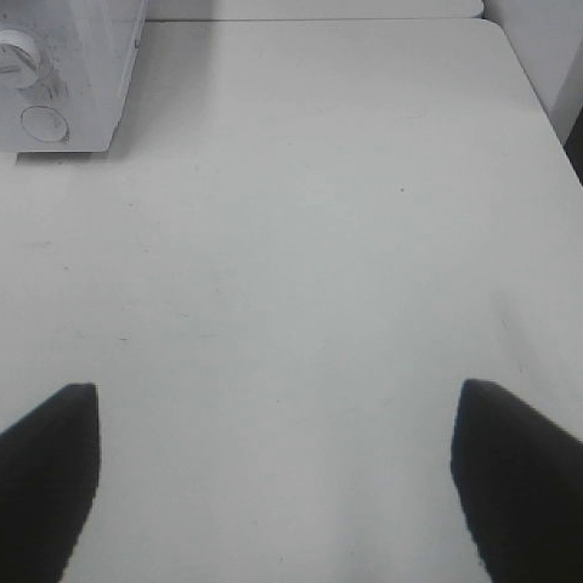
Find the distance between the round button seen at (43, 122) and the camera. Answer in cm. 49.0 centimeters
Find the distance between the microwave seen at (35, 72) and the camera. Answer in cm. 43.7 centimeters
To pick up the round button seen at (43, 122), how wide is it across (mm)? 36 millimeters
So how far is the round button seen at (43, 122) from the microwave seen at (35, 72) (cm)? 6.0 centimeters
